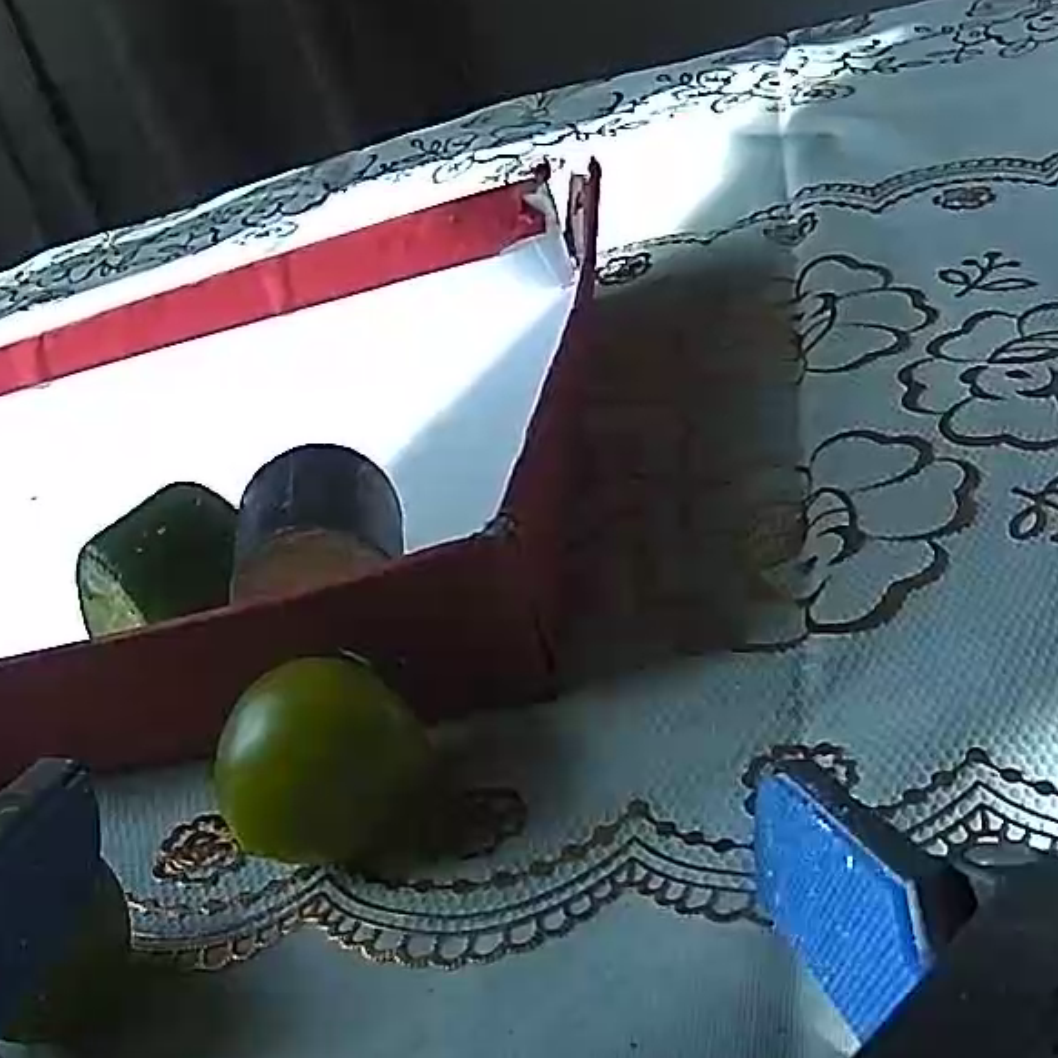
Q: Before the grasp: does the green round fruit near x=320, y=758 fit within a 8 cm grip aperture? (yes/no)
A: yes
